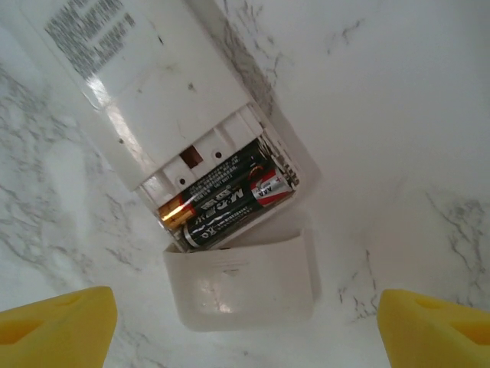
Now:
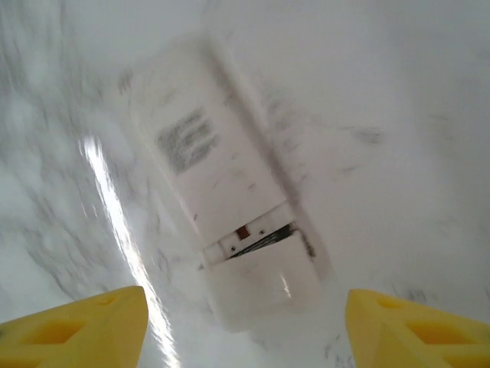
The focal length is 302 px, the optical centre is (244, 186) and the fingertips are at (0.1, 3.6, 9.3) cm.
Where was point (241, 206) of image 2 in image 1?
[181, 117]
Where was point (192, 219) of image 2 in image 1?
[118, 145]
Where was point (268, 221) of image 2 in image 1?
[225, 138]
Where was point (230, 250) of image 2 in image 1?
[179, 183]
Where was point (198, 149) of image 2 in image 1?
[109, 34]
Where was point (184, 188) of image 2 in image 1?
[99, 100]
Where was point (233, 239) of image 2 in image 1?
[179, 168]
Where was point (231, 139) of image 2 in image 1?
[155, 10]
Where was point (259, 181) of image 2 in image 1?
[204, 75]
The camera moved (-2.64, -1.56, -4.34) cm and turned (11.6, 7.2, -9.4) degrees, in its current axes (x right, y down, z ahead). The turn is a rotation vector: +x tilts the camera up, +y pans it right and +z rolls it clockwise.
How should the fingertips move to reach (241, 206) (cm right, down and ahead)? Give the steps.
Same point in image 1: (181, 117)
Lens distortion: small
Corrected for the turn = (181, 117) rotated by (-11.6, -7.2, 9.4) degrees = (150, 165)
Shift in x = 150 - 241 = -91 px
Pixels from centre = 150 - 244 = -94 px
Depth = (focal length × move right - pixels from centre × move ahead) / shift = (302 × (-2.64) - (-94) × (-4.34)) / (-91) = (-797.28 - 407.96) / (-91) = -1205.24 / (-91) = 13.2 cm
Right of the camera = (x - centre x) × depth / focal length = (241 - 244) × 13.2 / 302 = -0.1 cm
Down from the camera = (y - centre y) × depth / focal length = (206 - 186) × 13.2 / 302 = 0.9 cm
From the fingertips = (right, down, depth) - fingertips = (-0.1, 0.9, 13.2) - (0.1, 3.6, 9.3) = (-0.2, -2.7, 3.9) cm
Is that point where the fingertips would close? no
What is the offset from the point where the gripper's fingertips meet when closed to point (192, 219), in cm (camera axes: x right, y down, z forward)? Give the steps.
Same point in image 1: (118, 145)
Lens distortion: small
Corrected for the turn = (118, 145) rotated by (-11.6, -7.2, 9.4) degrees = (77, 181)
Shift in x = 77 - 192 = -115 px
Pixels from centre = 77 - 244 = -167 px
Depth = (focal length × move right - pixels from centre × move ahead) / shift = (302 × (-2.64) - (-167) × (-4.34)) / (-115) = (-797.28 - 724.78) / (-115) = -1522.06 / (-115) = 13.2 cm
Right of the camera = (x - centre x) × depth / focal length = (192 - 244) × 13.2 / 302 = -2.3 cm
Down from the camera = (y - centre y) × depth / focal length = (219 - 186) × 13.2 / 302 = 1.4 cm
From the fingertips = (right, down, depth) - fingertips = (-2.3, 1.4, 13.2) - (0.1, 3.6, 9.3) = (-2.4, -2.2, 3.9) cm
Is that point where the fingertips would close? no
